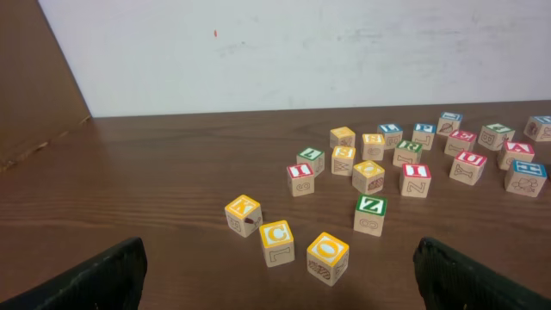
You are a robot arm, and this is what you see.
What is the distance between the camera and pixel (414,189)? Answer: Around 34.3 centimetres.
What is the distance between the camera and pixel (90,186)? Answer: Around 42.7 centimetres.
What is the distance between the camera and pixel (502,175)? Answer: Around 37.1 centimetres.
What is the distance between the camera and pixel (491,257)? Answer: Around 26.9 centimetres.
